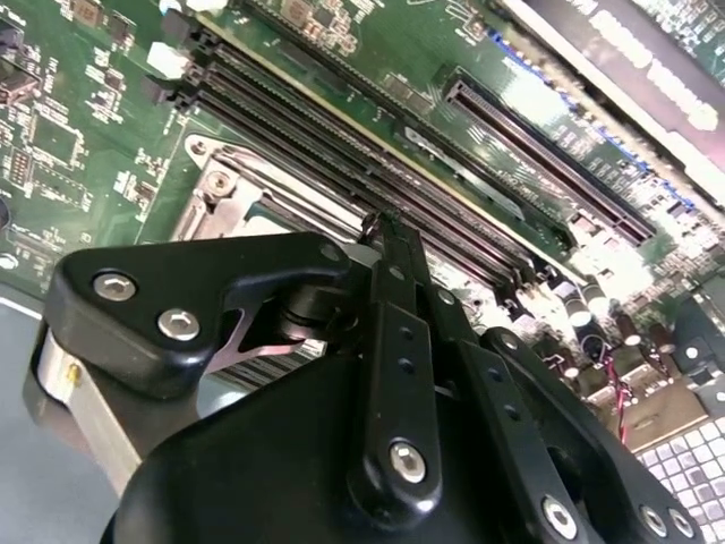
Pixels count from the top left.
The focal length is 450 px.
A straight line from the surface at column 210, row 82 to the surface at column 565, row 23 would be 11.2cm long.
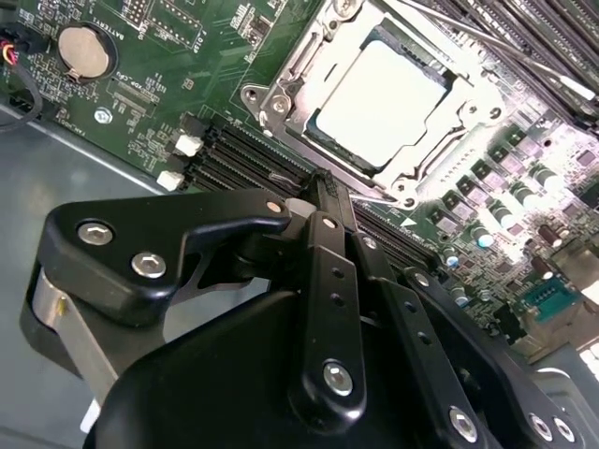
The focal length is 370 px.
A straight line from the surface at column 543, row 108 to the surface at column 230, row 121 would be 14.3cm long.
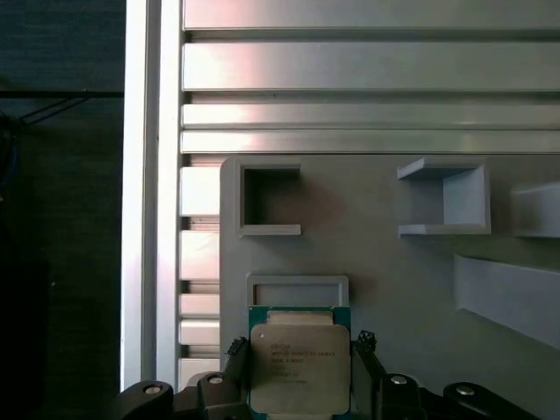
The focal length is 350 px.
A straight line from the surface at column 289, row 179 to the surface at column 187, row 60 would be 10.2cm long.
